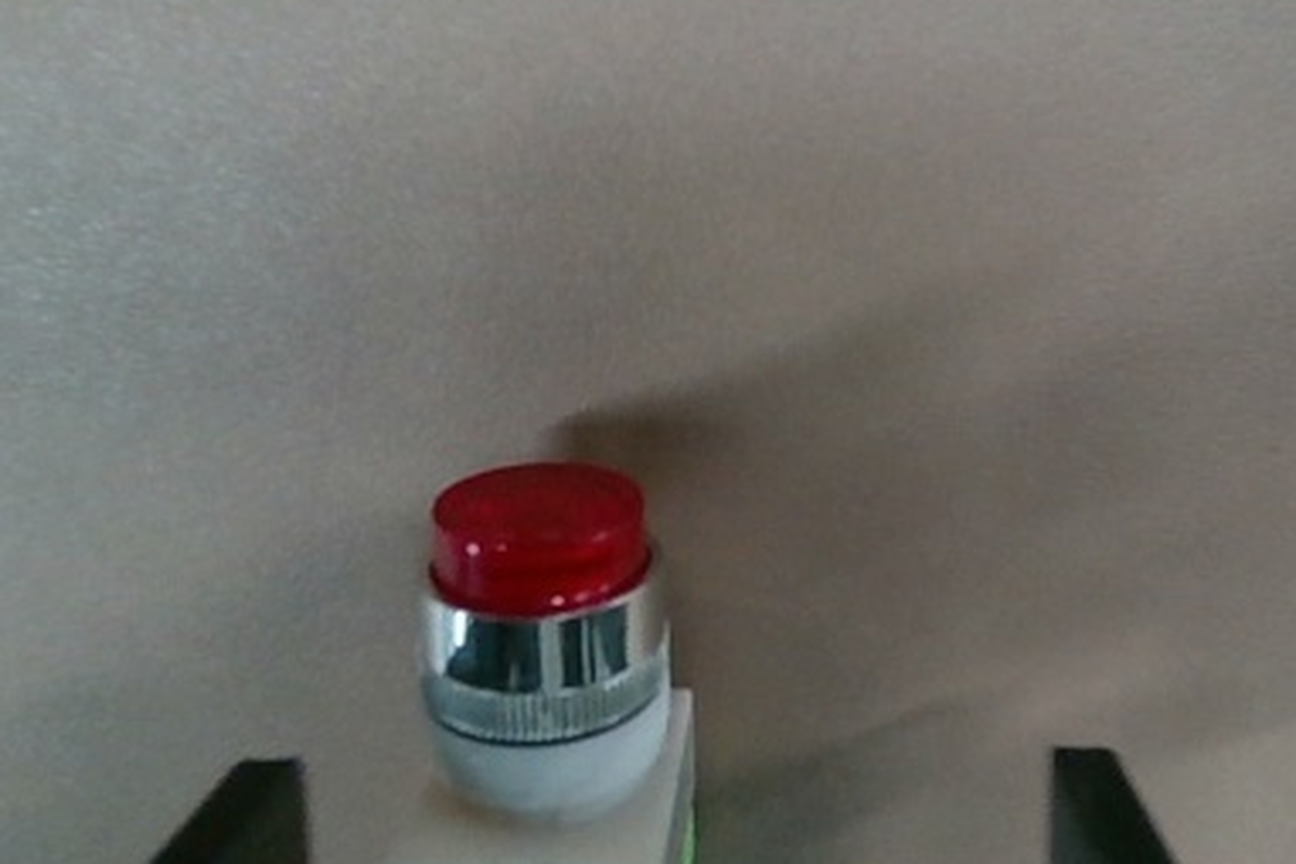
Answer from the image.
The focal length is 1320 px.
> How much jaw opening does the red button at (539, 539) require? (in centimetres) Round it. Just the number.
2
